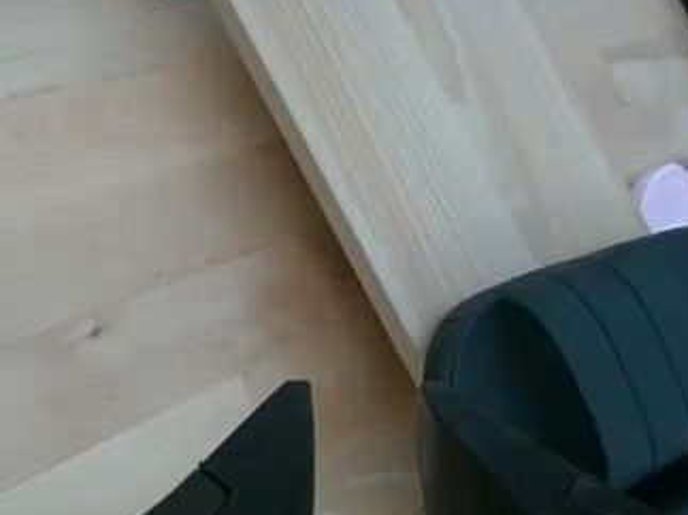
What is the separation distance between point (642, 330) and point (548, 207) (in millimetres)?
104

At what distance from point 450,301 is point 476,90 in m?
0.120

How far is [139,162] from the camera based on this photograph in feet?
0.972

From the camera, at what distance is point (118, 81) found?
30.3 centimetres

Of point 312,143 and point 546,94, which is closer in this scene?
point 312,143

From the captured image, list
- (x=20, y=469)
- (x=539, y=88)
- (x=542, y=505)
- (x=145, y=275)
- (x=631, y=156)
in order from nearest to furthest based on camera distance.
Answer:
(x=542, y=505) < (x=20, y=469) < (x=145, y=275) < (x=539, y=88) < (x=631, y=156)

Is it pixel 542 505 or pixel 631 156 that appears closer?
pixel 542 505

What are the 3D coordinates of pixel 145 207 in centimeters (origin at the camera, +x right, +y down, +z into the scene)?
(-8.4, -2.1, 29.1)

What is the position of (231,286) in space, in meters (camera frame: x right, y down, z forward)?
(-0.050, 0.013, 0.300)

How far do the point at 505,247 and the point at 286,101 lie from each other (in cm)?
12.7

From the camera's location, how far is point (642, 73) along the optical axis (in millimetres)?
547

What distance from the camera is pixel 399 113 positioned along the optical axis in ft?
1.079

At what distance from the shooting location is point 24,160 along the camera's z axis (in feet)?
0.885

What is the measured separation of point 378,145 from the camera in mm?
316

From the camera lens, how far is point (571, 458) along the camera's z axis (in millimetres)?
262

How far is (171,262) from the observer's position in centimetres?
28.9

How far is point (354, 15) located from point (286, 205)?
0.095 m

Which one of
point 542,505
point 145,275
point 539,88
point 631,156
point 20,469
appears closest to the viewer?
point 542,505

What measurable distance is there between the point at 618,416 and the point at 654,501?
3.6 centimetres

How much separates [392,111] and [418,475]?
0.171 meters

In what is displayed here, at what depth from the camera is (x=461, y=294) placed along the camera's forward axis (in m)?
0.313

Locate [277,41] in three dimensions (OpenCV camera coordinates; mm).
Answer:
(-29, -93, 303)
